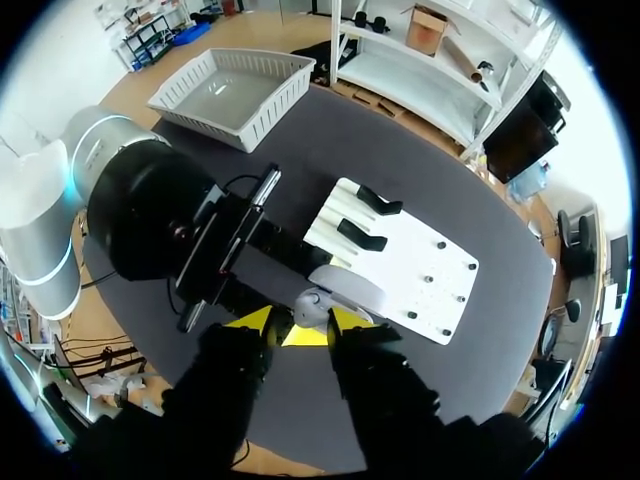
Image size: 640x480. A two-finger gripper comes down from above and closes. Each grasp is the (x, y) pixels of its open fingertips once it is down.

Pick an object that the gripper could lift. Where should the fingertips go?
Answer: [[352, 251], [365, 226]]

